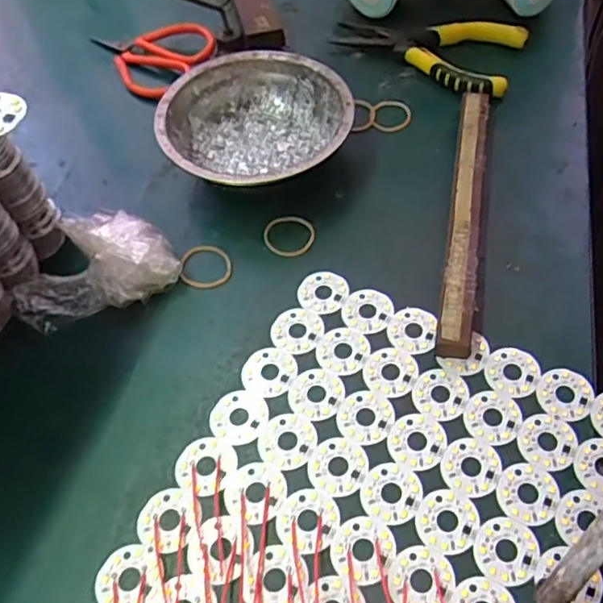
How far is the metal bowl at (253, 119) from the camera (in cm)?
40.5
